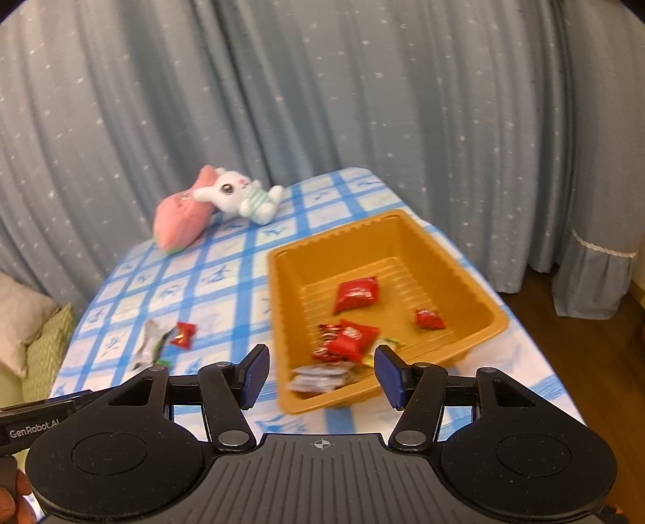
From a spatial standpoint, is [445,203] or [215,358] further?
[445,203]

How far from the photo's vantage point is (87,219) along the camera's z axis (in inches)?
32.10

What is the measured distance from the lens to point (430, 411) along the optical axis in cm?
6.7

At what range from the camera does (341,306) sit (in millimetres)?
382

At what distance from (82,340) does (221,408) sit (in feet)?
2.22

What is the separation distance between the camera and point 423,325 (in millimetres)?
324

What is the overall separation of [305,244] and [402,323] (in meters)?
0.18

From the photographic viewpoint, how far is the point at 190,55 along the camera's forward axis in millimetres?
571

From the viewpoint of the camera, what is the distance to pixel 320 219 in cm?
60.9

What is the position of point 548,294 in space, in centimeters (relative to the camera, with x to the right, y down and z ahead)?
(107.2, 7.0, 113.8)

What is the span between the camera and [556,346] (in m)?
0.94

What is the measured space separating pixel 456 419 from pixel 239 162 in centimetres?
80.7

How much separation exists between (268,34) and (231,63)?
0.13m

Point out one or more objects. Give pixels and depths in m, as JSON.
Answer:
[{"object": "small red candy", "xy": [429, 319], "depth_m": 0.320}, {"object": "orange tray", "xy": [472, 285], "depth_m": 0.273}]

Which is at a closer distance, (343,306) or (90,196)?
(343,306)

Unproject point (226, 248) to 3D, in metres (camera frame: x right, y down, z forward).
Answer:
(-0.205, -0.065, 0.629)

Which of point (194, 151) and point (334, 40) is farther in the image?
point (194, 151)

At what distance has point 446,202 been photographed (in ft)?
3.45
